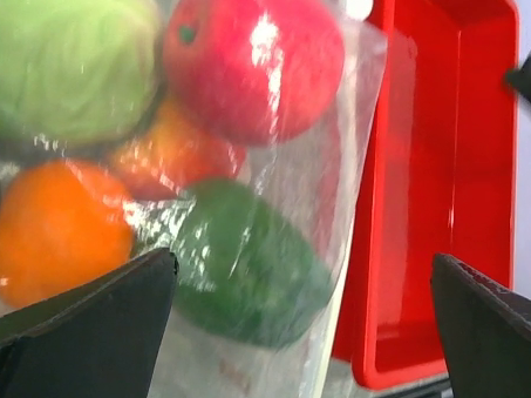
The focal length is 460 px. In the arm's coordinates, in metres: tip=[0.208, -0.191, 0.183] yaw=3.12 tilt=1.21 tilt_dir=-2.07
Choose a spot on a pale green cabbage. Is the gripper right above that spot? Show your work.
Pale green cabbage: pixel (92, 86)
Spot straight below the gripper: (215, 259)
Gap right in the image ≈ -0.036 m
Gap up in the image ≈ 0.067 m
Image right, in the arm's axes = (cos(yaw), sin(yaw)) = (cos(3.12), sin(3.12)) = (-1.000, 0.022)
Image up, in the arm's axes = (-sin(yaw), cos(yaw)) = (-0.022, -1.000)
Move = gap right · image right + gap up · image up = -0.036 · (-1.000, 0.022) + 0.067 · (-0.022, -1.000) = (0.035, -0.068) m
Goal = tip + move = (0.208, -0.191) + (0.035, -0.068) = (0.243, -0.259) m
Length of the move = √(0.035² + (-0.068)²) = 0.076 m
Lined up (within 0.02 m)? 0.076 ≥ 0.02, so no
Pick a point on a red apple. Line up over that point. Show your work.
Red apple: pixel (256, 52)
Spot straight below the gripper: (215, 259)
Gap right in the image ≈ 0.010 m
Gap up in the image ≈ 0.085 m
Image right, in the arm's axes = (cos(yaw), sin(yaw)) = (cos(3.12), sin(3.12)) = (-1.000, 0.022)
Image up, in the arm's axes = (-sin(yaw), cos(yaw)) = (-0.022, -1.000)
Move = gap right · image right + gap up · image up = 0.010 · (-1.000, 0.022) + 0.085 · (-0.022, -1.000) = (-0.012, -0.085) m
Goal = tip + move = (0.208, -0.191) + (-0.012, -0.085) = (0.196, -0.276) m
Length of the move = √((-0.012)² + (-0.085)²) = 0.086 m
Already lined up (within 0.02 m)? 0.086 ≥ 0.02, so no
